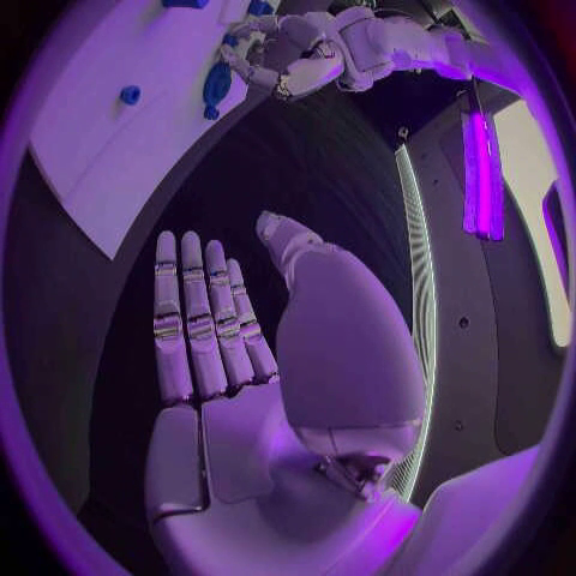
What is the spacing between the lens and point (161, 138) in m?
0.136

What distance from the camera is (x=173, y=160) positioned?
7.40 inches

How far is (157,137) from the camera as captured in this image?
12.8 centimetres

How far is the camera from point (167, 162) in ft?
0.580

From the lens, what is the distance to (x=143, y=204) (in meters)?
0.168
